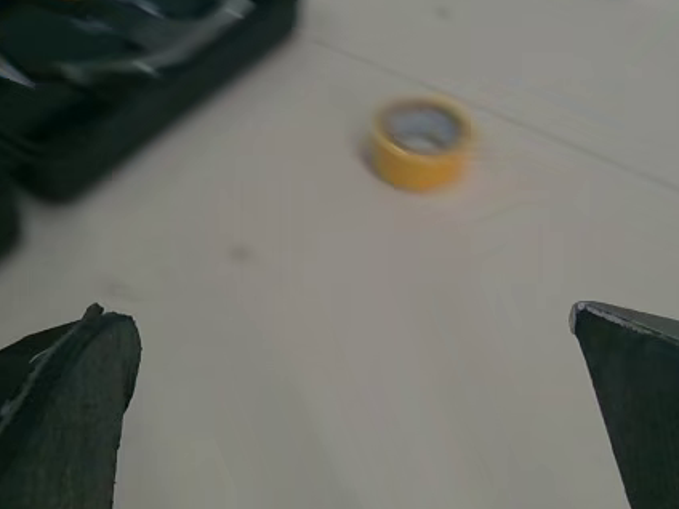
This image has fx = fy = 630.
depth order point [253, 103] vs point [20, 167] - farther = Point [253, 103].
nearer of point [132, 349] and point [465, 100] = Point [132, 349].
spatial distance point [654, 487] to point [253, 103] = 29 centimeters.
camera depth of point [626, 314] = 9 centimeters.
camera proximity point [654, 487] vs point [0, 290] = Point [654, 487].
point [0, 290] / point [20, 167] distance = 5 centimeters.
